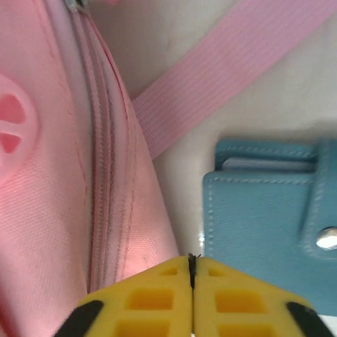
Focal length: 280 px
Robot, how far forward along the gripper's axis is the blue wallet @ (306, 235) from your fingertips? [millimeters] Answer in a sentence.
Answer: In the pointing direction, the distance still to close between the jaws and the blue wallet @ (306, 235) is 25mm.
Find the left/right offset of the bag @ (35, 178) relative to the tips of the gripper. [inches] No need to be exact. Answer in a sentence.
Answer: The off-center distance of the bag @ (35, 178) from the gripper centerline is 2in left.
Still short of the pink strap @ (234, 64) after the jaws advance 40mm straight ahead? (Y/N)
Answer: Y.
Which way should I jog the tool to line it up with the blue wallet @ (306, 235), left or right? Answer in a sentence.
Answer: The lateral correction needed for the blue wallet @ (306, 235) is to the right.
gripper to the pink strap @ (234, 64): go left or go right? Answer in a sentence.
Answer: To grasp the pink strap @ (234, 64), the jaws have to slide right.
